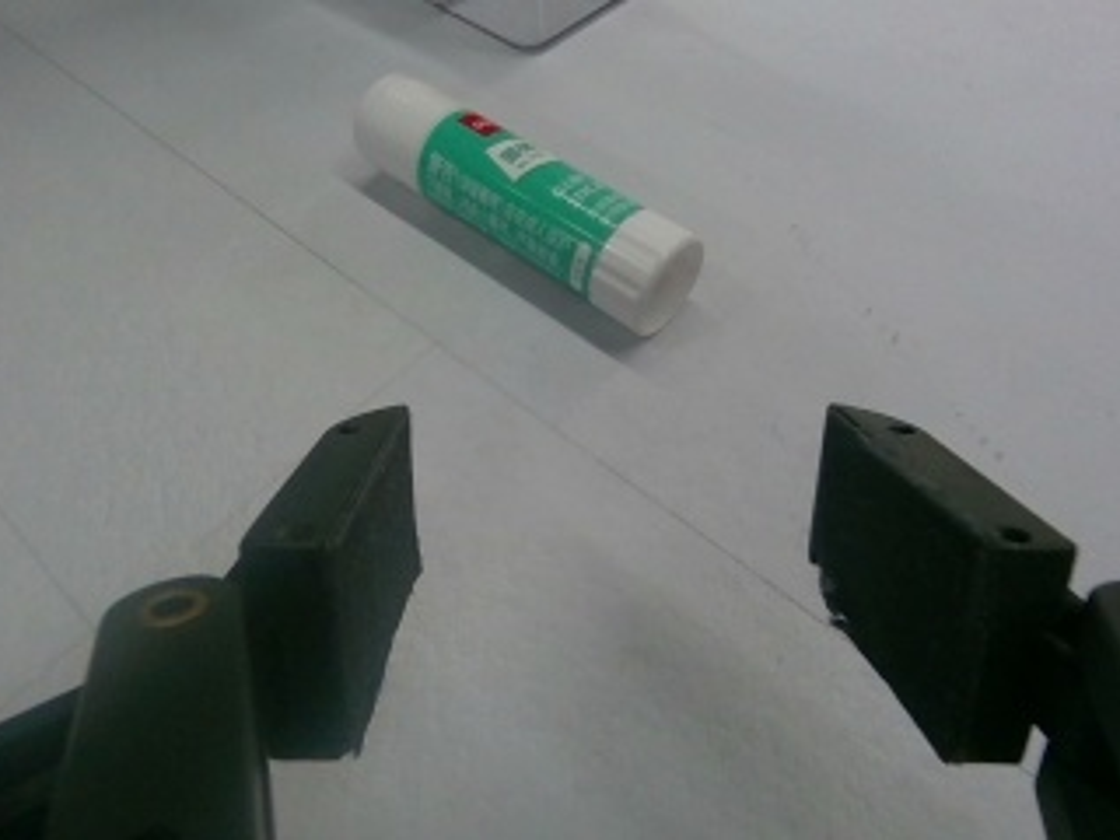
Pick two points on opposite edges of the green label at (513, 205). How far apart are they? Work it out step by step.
Physical size ≈ 2.3 cm
Endpoints: (494, 238), (544, 154)
Apparent size = √((544 − 494)² + (238 − 154)²) = 98 px
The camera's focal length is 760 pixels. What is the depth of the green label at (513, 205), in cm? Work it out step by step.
Distance from the camera = focal length × physical size / apparent size = 760 × 2.3 / 98 = 17.8 cm
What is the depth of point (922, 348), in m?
0.178
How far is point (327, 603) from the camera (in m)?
0.069
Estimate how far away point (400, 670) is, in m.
0.142
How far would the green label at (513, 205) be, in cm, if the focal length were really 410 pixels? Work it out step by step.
Distance from the camera = focal length × physical size / apparent size = 410 × 2.3 / 98 = 9.6 cm
